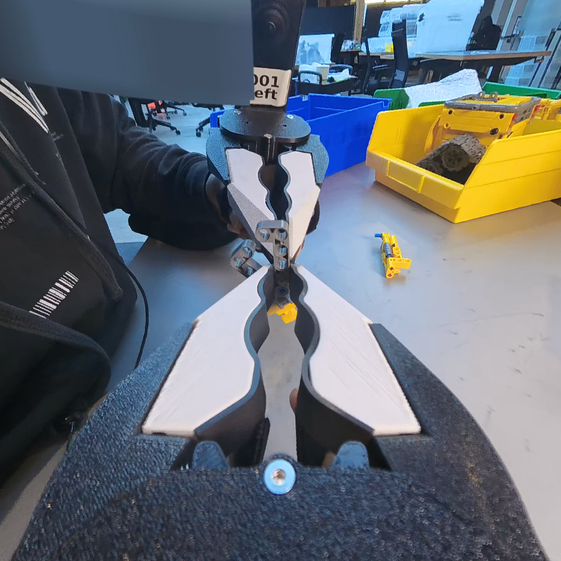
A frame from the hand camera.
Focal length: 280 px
[INFO] direct distance the tracked model located at (473, 130)–the spot at pixel (171, 522): 0.513 metres
[INFO] point-to-point distance the spot at pixel (28, 264)–the blue pin located at (281, 291): 0.167 metres
[INFO] the yellow bin located at (528, 184) / the spot at pixel (272, 382) distance: 0.415 metres
[INFO] further back: the blue pin located at (281, 291) or the tracked model located at (473, 130): the tracked model
[INFO] closer one (the yellow bin located at (528, 184), the spot at pixel (1, 242)): the spot at pixel (1, 242)
[INFO] farthest of the spot at pixel (28, 264) and the spot at pixel (171, 522): the spot at pixel (28, 264)
[INFO] farther from viewpoint the spot at pixel (224, 363) vs the spot at pixel (50, 526): the spot at pixel (224, 363)
[INFO] true distance the spot at pixel (224, 363) to the spot at pixel (50, 526): 0.044 metres
